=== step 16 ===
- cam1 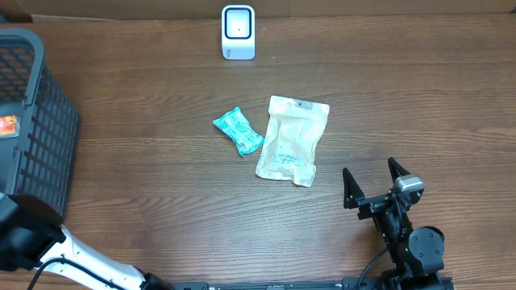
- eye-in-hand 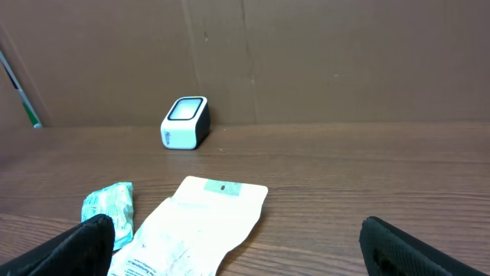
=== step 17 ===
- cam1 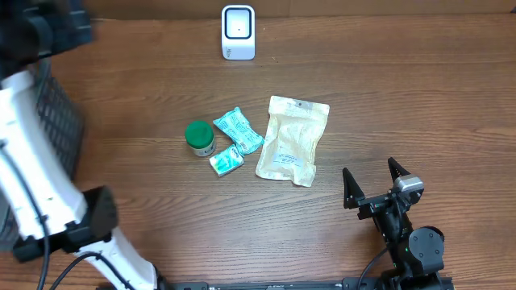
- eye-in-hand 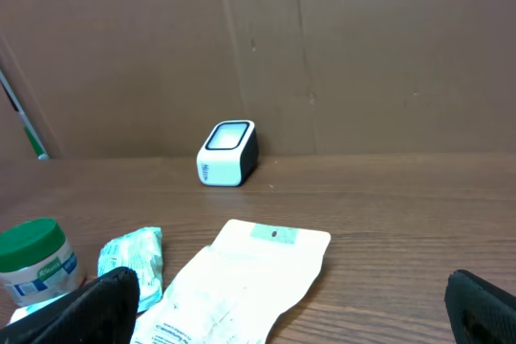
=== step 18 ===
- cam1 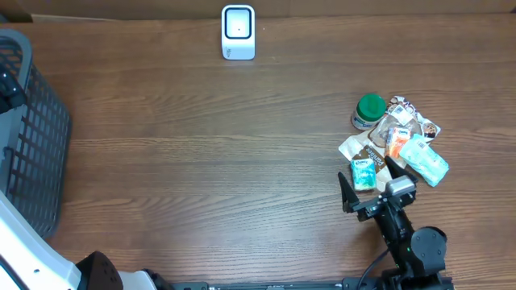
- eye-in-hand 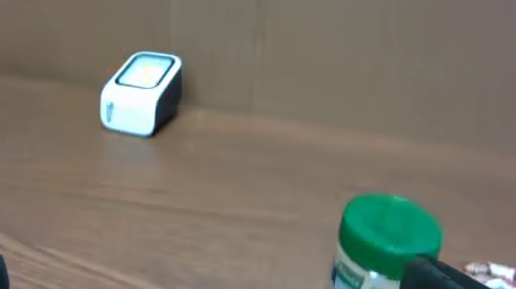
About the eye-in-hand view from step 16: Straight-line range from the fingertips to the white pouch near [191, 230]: twenty-four centimetres.
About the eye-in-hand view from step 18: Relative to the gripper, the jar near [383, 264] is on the right.
